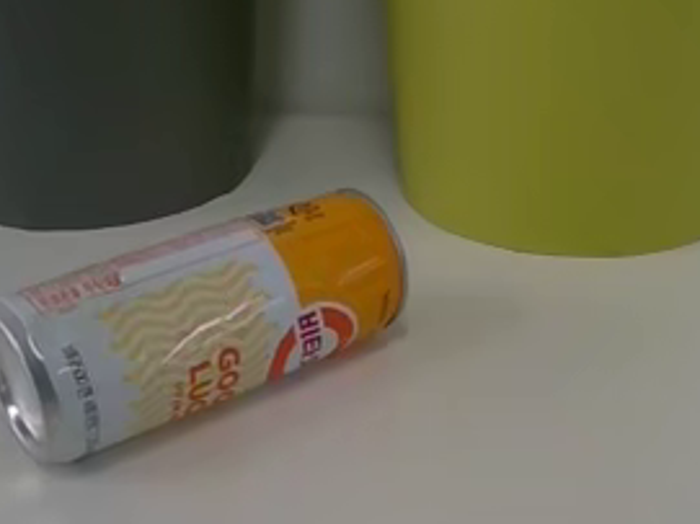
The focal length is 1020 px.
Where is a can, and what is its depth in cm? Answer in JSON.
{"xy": [197, 326], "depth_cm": 30.5}
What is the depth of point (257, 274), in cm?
31.5
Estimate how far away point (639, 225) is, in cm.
41.4
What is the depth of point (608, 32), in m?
0.365
